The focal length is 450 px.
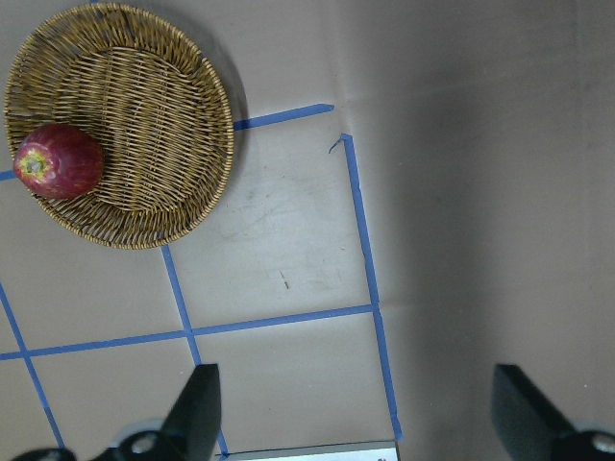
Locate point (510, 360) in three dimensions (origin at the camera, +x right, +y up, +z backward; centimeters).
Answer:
(23.2, -15.6, -53.4)

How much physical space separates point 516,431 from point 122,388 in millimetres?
594

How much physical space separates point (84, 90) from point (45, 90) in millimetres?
40

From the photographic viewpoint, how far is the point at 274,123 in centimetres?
48.1

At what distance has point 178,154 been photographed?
492 millimetres

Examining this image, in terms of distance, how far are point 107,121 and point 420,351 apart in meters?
0.45

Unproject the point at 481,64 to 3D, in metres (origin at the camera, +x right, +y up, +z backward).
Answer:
(0.165, 0.164, -0.445)

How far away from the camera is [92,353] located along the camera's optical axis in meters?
0.59

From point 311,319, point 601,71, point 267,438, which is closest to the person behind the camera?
point 601,71

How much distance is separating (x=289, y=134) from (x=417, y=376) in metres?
0.33

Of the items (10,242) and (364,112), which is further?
(10,242)

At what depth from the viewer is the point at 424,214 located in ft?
1.62

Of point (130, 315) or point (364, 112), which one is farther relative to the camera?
point (130, 315)

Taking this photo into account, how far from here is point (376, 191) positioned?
49.2cm

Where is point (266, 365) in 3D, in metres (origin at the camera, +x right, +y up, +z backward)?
(-0.062, -0.171, -0.568)

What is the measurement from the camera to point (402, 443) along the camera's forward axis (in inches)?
22.92

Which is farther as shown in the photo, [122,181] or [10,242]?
[10,242]

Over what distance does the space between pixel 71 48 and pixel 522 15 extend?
45.3 centimetres

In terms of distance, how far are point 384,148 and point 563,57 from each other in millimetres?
191

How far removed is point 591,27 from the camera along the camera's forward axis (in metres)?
0.43

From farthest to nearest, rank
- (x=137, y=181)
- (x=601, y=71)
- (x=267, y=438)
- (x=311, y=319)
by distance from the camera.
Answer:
(x=267, y=438) > (x=311, y=319) > (x=137, y=181) > (x=601, y=71)

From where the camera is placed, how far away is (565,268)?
49.7 cm

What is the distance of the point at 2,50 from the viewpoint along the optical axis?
48.6 cm
